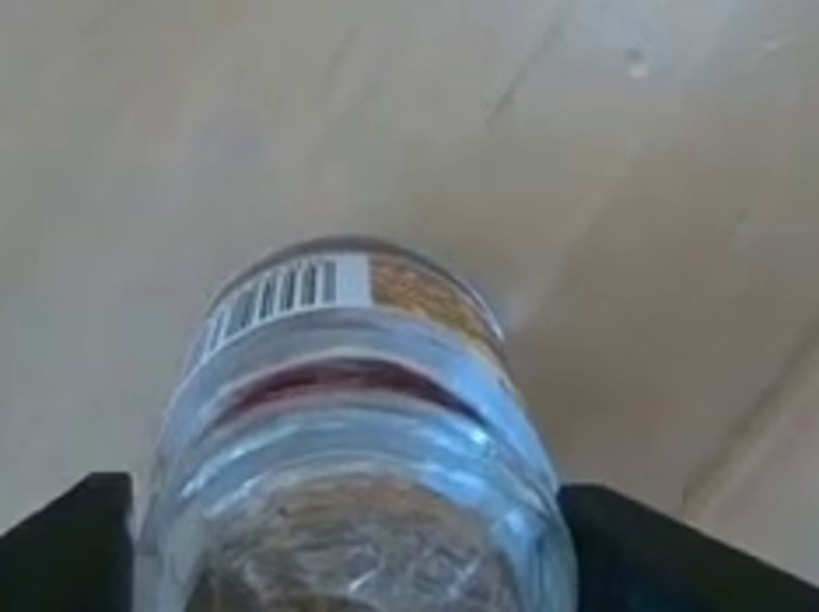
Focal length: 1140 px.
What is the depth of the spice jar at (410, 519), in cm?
9.6
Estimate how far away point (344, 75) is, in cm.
13.2
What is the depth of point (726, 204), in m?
0.134
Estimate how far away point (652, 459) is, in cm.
14.7
